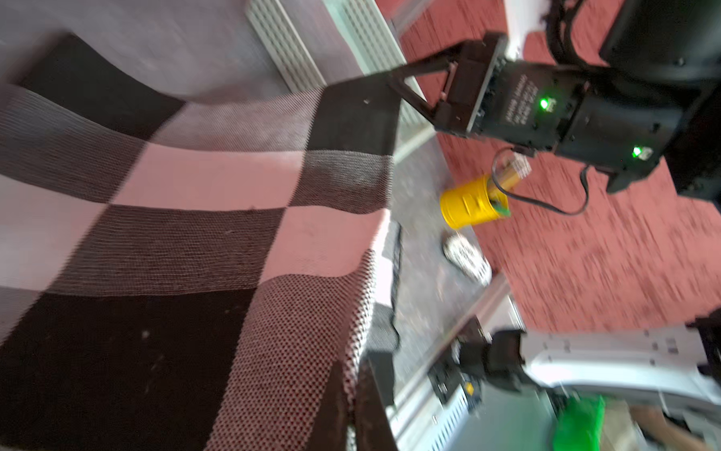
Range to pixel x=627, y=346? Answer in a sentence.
The camera sees pixel x=627, y=346 at a depth of 35.0 cm.

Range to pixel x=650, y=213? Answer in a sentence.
The camera sees pixel x=650, y=213 at a depth of 55.2 cm.

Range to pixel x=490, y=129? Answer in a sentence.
The camera sees pixel x=490, y=129 at a depth of 22.9 cm.

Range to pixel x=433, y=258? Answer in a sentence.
The camera sees pixel x=433, y=258 at a depth of 60.1 cm.

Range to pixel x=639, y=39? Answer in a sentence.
The camera sees pixel x=639, y=39 at a depth of 15.9 cm.

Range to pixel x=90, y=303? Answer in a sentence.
The camera sees pixel x=90, y=303 at a depth of 17.9 cm.

